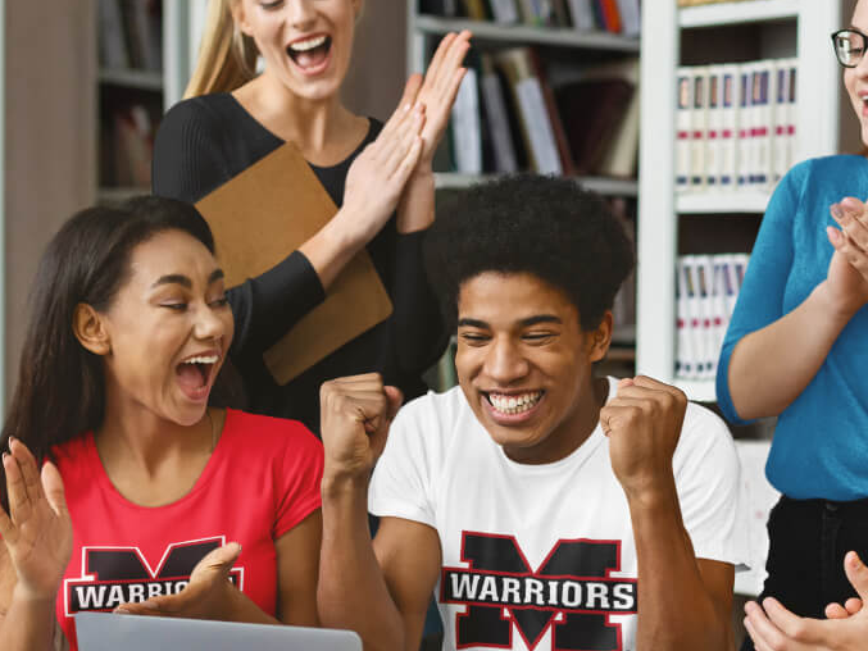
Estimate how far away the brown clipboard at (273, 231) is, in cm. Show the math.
Edge pixels: (232, 177), (342, 347)
Actual span ≈ 31.0 cm
Span in the image = √((342 − 232)² + (347 − 177)²) = 202 px
Focal length ≈ 1460 px
Depth = focal length × actual span ÷ span in the image = 1460 × 31.0 ÷ 202 = 224.1 cm
